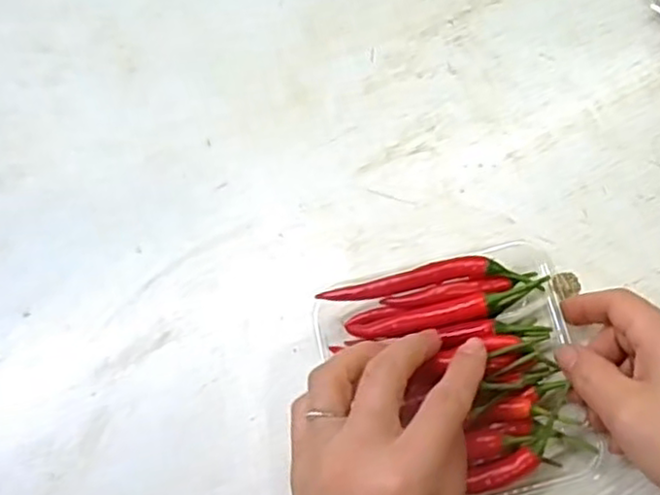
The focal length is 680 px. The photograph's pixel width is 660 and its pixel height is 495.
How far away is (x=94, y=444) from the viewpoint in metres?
0.388

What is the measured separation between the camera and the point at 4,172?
1.468 feet

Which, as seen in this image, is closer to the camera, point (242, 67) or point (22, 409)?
point (22, 409)

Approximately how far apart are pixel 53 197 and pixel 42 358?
9.5cm

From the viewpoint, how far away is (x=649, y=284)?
14.20 inches

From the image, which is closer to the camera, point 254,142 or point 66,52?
point 254,142

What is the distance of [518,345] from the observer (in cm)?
33.3

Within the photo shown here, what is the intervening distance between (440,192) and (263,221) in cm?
10.5

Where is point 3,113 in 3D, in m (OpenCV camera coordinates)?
(-0.195, -0.083, 0.462)

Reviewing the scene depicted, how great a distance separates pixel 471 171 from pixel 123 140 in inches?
8.36

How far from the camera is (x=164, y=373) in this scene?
394 millimetres

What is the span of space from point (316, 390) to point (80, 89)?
0.270m

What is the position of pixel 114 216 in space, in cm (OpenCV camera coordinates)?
(-12.2, -1.8, 42.7)

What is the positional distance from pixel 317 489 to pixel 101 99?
286 mm

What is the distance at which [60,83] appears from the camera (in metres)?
0.469

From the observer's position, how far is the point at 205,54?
455mm

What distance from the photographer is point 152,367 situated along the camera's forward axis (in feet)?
1.299

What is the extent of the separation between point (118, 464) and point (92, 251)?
11.9 cm

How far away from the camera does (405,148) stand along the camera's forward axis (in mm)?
413

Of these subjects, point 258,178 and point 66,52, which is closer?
point 258,178

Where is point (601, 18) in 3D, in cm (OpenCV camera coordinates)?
(18.0, -15.3, 42.6)
